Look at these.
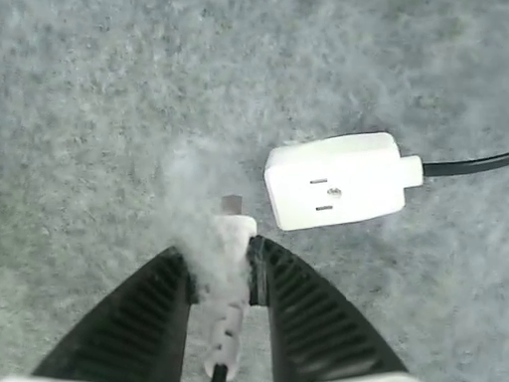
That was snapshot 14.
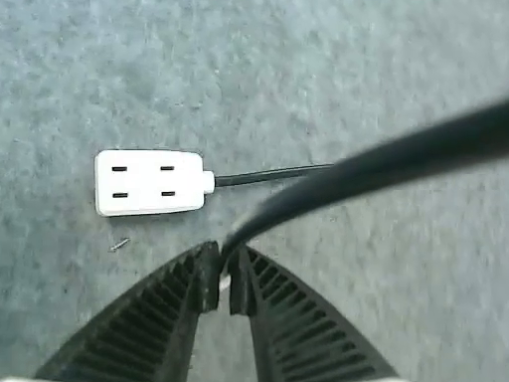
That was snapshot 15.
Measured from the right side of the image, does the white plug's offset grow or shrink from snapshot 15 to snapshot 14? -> shrink
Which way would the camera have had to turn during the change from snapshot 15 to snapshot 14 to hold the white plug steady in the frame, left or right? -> right
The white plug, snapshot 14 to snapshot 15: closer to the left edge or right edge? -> left edge
